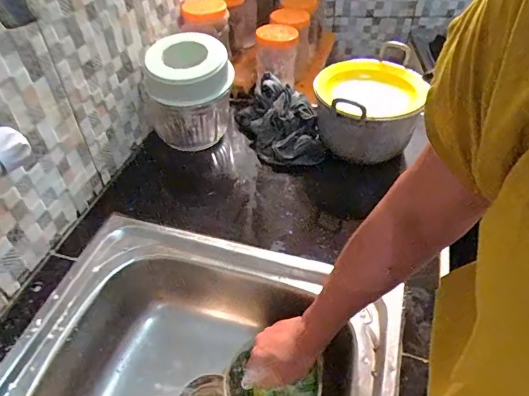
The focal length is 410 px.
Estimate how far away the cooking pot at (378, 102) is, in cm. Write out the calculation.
Opposite edges: (386, 41), (386, 161)
Physical size ≈ 23.1 cm
Size in pixels = 161 - 41 = 120 px
Depth = focal length · physical size / size in pixels = 410 · 23.1 / 120 = 78.9 cm
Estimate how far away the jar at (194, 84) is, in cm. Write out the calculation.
Opposite edges: (188, 32), (188, 151)
Physical size ≈ 23.8 cm
Size in pixels = 151 - 32 = 119 px
Depth = focal length · physical size / size in pixels = 410 · 23.8 / 119 = 82.0 cm
